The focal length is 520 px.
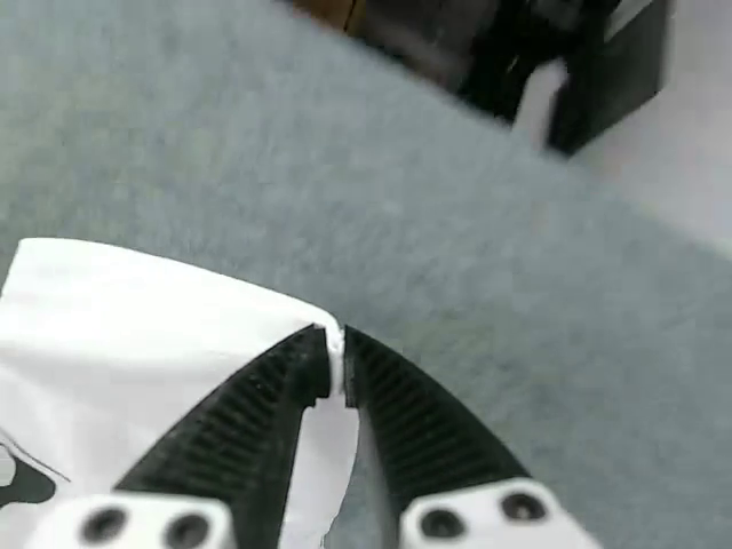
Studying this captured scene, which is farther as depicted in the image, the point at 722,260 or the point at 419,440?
the point at 722,260

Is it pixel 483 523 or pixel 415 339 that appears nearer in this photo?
pixel 483 523

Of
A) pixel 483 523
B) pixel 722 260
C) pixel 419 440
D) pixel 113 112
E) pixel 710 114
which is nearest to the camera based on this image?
pixel 483 523

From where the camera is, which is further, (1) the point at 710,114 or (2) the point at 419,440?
(1) the point at 710,114

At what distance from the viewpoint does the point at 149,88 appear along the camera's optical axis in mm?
361

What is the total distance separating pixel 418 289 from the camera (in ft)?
1.21

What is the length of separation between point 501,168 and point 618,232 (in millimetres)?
108

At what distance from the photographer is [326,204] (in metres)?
0.37

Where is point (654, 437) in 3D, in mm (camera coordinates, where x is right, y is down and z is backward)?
(216, 124, -381)

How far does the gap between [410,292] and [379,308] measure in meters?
0.03

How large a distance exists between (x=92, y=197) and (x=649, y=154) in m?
0.78

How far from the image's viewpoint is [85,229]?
1.064 ft

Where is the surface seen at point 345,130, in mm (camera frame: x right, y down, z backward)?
(-10, -102, -386)

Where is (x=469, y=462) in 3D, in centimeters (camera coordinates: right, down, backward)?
(1.9, 3.3, -8.9)

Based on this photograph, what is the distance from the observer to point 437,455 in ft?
0.30

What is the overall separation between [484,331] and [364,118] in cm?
18.1

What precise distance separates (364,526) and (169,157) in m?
0.27

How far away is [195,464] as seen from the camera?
0.285 feet

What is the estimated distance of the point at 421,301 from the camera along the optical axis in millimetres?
365

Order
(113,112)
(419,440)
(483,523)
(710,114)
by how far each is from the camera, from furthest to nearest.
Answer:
(710,114) → (113,112) → (419,440) → (483,523)

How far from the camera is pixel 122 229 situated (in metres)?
0.33

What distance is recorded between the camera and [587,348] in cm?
39.0

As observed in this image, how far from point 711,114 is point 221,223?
2.366ft
